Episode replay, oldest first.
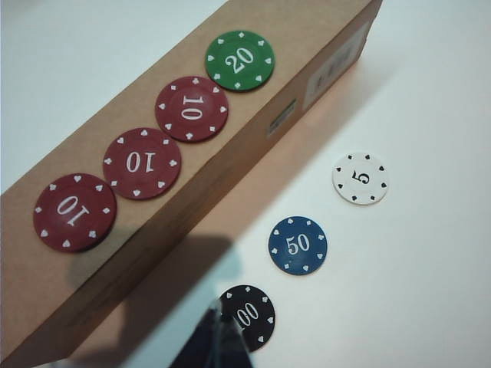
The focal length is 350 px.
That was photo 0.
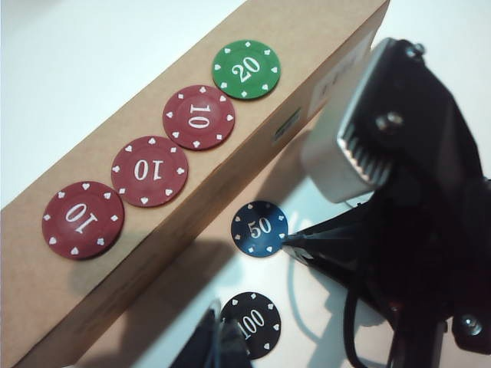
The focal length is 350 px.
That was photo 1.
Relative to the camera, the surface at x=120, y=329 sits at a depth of 8.5 in.
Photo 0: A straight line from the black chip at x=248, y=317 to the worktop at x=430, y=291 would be 4.6 in long.
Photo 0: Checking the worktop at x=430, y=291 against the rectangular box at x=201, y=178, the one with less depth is the rectangular box.
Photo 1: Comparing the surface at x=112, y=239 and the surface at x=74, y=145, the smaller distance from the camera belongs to the surface at x=112, y=239.
